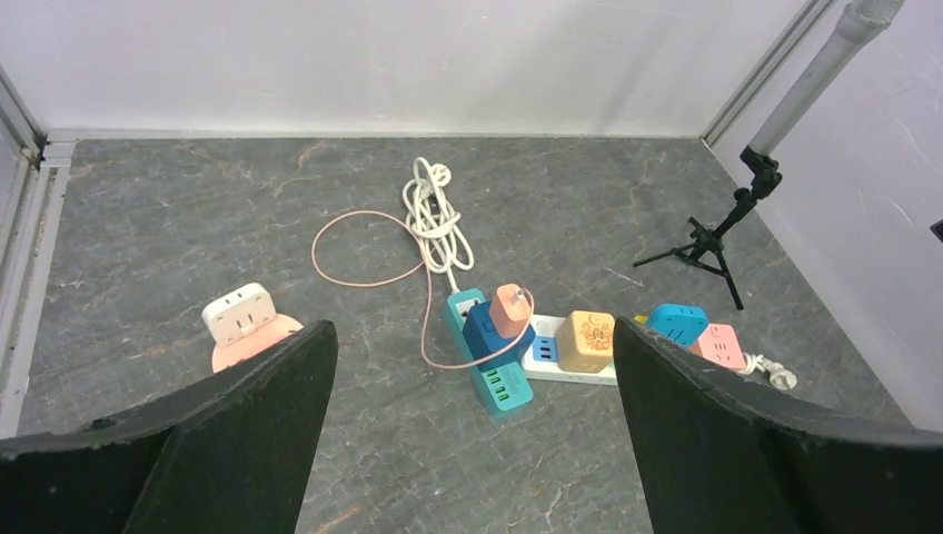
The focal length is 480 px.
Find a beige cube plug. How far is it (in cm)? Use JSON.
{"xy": [584, 334], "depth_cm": 55.0}
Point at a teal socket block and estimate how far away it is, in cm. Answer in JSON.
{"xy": [505, 392], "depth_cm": 55.1}
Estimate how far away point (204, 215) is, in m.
0.617
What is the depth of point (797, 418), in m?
0.073
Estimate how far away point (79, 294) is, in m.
0.523
